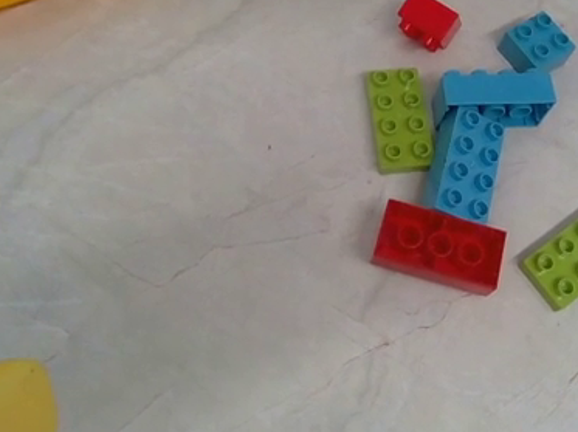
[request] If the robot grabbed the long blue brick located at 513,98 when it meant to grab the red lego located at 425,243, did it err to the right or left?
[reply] Right.
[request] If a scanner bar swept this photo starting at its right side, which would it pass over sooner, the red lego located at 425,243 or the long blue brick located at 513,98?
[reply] The long blue brick.
